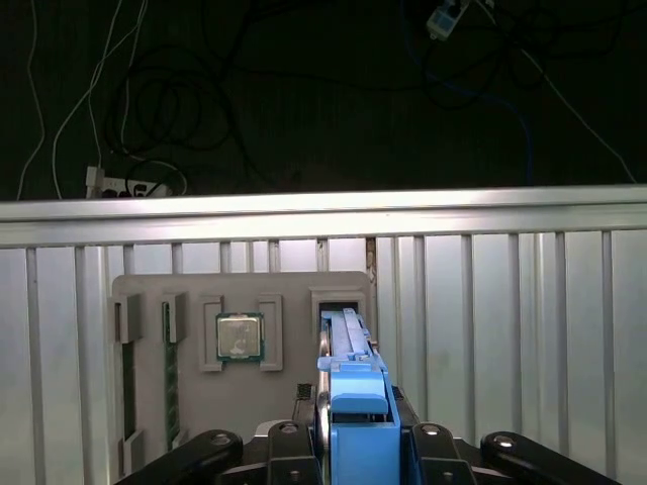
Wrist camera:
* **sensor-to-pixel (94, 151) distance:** 115.5 cm
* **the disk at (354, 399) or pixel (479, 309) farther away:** pixel (479, 309)
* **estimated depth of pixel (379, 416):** 12.4 cm
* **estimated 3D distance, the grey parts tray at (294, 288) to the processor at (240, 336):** 5.6 cm
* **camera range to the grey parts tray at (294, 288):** 32.1 cm
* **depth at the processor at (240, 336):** 30.8 cm
